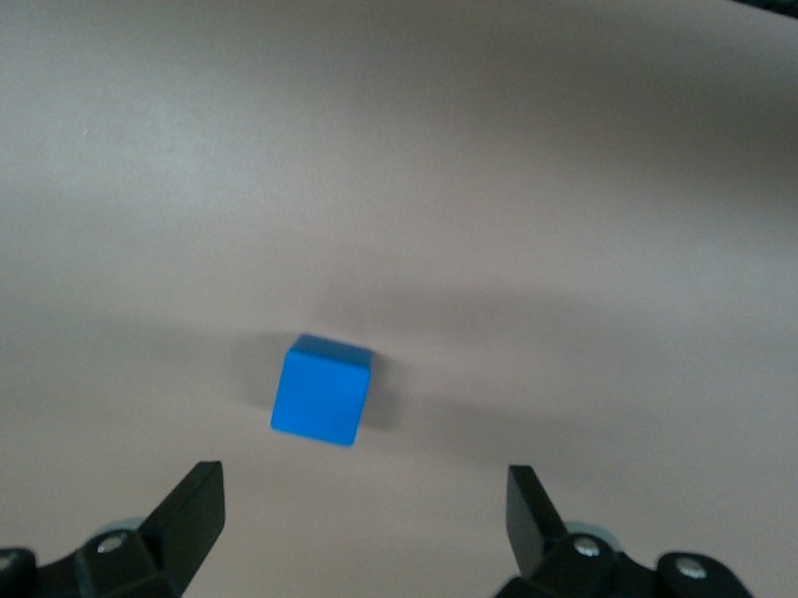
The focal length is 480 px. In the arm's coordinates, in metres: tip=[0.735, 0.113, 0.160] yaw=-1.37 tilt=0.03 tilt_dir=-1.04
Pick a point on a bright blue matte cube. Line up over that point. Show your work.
Bright blue matte cube: pixel (326, 376)
Going straight down, the gripper lands at: (377, 362)
Error right in the image ≈ -0.029 m
Error up in the image ≈ 0.004 m
Image right, in the arm's axes = (cos(yaw), sin(yaw)) = (cos(-1.37), sin(-1.37)) = (0.199, -0.980)
Image up, in the arm's axes = (-sin(yaw), cos(yaw)) = (0.980, 0.199)
Move = error right · image right + error up · image up = -0.029 · (0.199, -0.980) + 0.004 · (0.980, 0.199) = (-0.002, 0.029) m
Goal = tip + move = (0.735, 0.113) + (-0.002, 0.029) = (0.733, 0.142) m
Distance to move = √((-0.002)² + 0.029²) = 0.029 m
Already lined up (within 0.02 m)? 0.029 ≥ 0.02, so no
